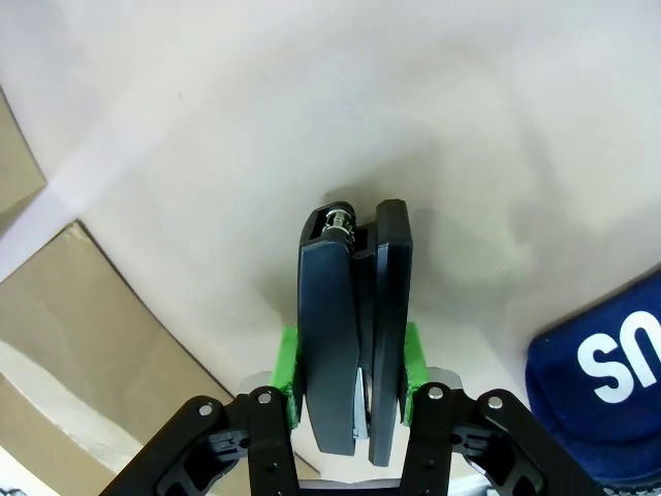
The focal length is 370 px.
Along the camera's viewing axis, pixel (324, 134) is 13.0cm out.
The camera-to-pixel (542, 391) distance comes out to 14.4cm.
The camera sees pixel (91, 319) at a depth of 14.9cm.
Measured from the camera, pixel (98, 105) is 13.2cm away.
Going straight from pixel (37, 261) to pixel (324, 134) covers 13.8cm.
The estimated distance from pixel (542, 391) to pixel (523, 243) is 6.9cm.
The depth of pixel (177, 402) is 17.2cm.
